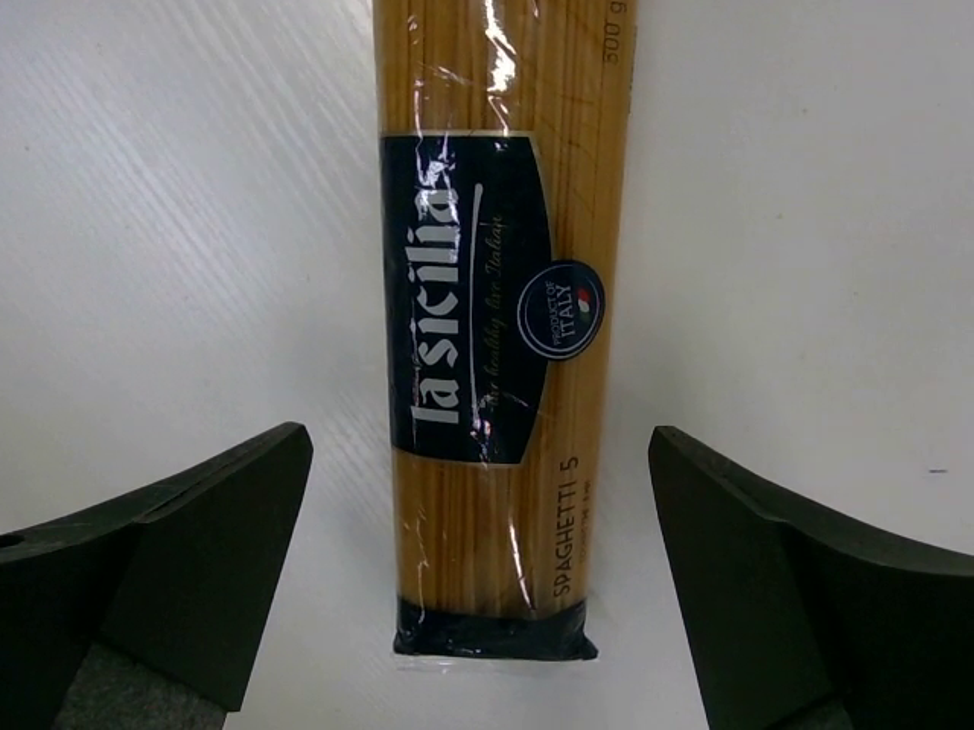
**Question:** Along the tool's pointing axis, how far past the tip is the flat-lying spaghetti packet seen at <502, 327>?
(A) 0.011 m
(B) 0.005 m
(C) 0.022 m
(D) 0.043 m
**Answer:** (D) 0.043 m

**Question:** How far do I shift left or right to line up with the flat-lying spaghetti packet seen at <502, 327>?
**Answer:** 0.006 m to the right.

